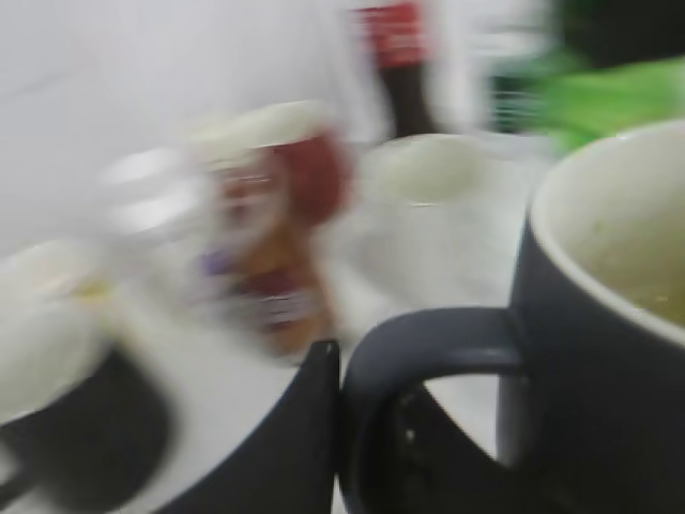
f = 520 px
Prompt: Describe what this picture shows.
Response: A blurry close-up shows a large dark mug with a pale interior beside dark gripper fingers, with other cups, bottles and containers on a white surface behind.

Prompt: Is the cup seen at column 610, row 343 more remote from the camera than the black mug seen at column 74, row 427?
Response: No

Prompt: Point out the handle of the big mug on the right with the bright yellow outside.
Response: That mug is dark grey outside, not yellow.

